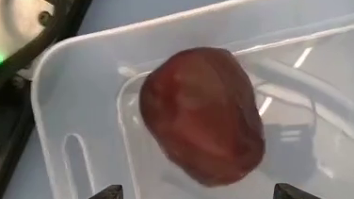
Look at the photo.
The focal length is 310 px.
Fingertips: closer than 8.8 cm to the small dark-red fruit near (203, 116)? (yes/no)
Yes
